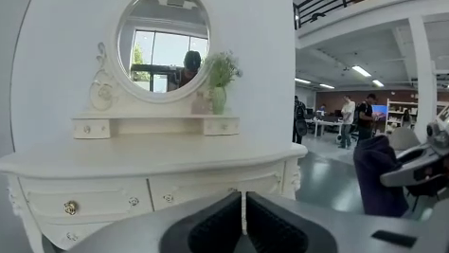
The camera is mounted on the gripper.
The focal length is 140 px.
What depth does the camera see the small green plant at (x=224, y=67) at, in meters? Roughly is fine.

The depth is 0.64 meters.

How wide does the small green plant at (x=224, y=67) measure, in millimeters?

Best guess: 136 millimeters.

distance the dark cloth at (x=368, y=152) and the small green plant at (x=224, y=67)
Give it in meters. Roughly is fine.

About 0.61 meters, straight-line.

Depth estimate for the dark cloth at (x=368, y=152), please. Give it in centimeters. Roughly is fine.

Roughly 17 centimeters from the viewpoint.

